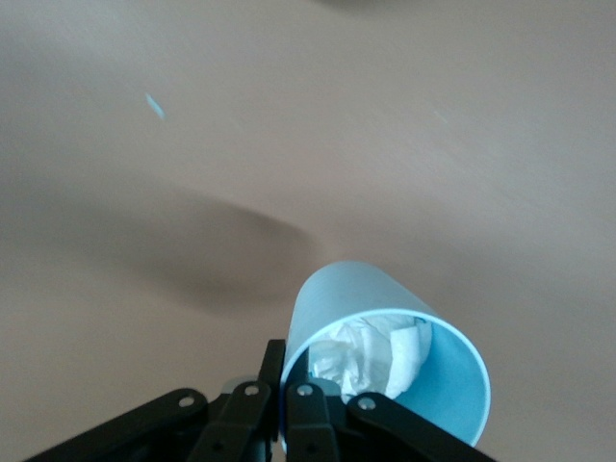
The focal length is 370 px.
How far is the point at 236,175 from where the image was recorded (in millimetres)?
238

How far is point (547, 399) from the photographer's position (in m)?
0.32

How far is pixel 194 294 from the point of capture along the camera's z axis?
25.7 cm

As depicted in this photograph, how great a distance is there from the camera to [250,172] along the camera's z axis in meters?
0.24

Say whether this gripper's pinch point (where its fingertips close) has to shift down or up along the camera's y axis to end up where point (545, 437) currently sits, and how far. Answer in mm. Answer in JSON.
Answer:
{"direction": "down", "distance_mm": 117}

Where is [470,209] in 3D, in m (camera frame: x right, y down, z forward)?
(0.112, -0.018, 0.261)

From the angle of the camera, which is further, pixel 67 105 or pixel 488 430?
pixel 488 430

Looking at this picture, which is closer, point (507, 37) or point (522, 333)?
point (507, 37)

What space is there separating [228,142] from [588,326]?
1.029 ft

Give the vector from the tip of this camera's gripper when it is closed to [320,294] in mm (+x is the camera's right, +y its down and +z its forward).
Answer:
(15, -34, 14)

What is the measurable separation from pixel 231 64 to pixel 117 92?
0.07 metres

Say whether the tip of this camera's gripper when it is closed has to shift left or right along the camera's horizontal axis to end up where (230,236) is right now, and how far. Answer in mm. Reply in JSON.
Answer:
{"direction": "left", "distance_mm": 43}

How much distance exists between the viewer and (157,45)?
213 mm

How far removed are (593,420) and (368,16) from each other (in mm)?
380

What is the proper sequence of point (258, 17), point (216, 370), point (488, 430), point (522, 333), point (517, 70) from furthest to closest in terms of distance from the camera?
point (488, 430)
point (522, 333)
point (216, 370)
point (517, 70)
point (258, 17)

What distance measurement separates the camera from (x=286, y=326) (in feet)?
0.89

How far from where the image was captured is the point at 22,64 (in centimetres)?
20.9

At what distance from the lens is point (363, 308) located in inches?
5.44

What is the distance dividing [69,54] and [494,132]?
26.5 centimetres

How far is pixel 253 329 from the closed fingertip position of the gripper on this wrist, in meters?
0.11

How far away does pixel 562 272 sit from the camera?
0.28m

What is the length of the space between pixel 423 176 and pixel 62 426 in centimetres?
31.8

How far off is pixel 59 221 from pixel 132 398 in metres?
0.14

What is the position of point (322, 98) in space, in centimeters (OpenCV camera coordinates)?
(0.7, -8.5, 23.1)

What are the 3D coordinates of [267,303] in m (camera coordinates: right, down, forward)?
(-0.031, 0.048, 0.264)

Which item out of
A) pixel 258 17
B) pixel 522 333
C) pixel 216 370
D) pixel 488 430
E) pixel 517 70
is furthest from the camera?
pixel 488 430

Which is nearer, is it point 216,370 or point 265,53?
point 265,53
